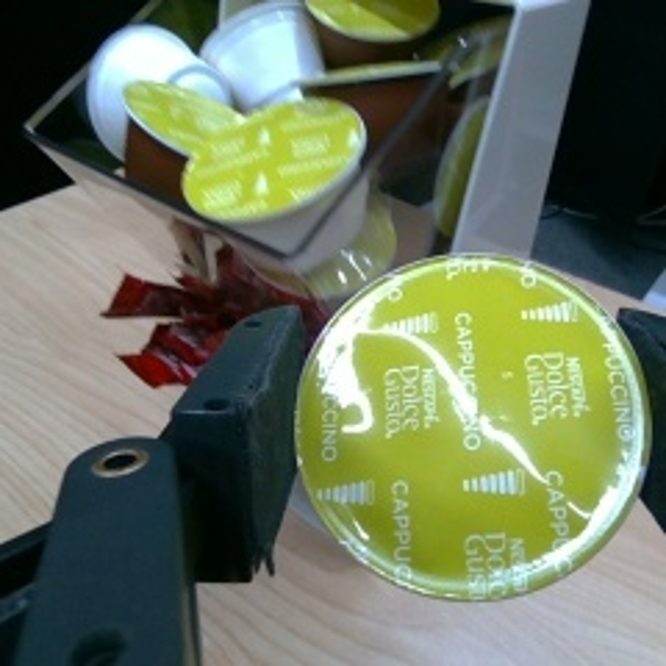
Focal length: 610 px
**What width must the gripper clear to close on the coffee capsule, in cm?**
about 4.6 cm

**How far off is the coffee capsule from whoever took this picture, in cm?**
about 7.6 cm

